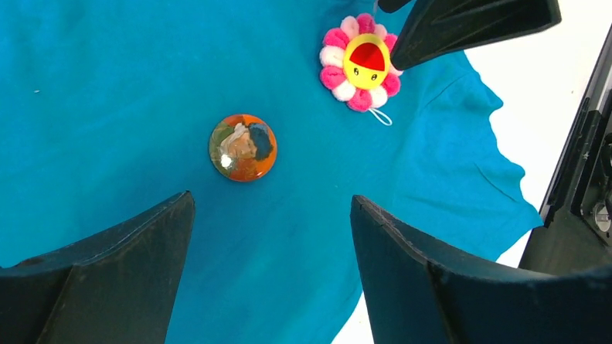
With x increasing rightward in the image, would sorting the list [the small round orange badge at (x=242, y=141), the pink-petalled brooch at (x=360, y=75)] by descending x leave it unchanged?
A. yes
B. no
B.
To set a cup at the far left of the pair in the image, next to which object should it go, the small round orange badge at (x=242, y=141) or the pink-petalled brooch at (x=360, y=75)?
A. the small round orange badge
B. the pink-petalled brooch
A.
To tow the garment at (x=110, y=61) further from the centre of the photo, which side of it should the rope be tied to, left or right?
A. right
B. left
B.
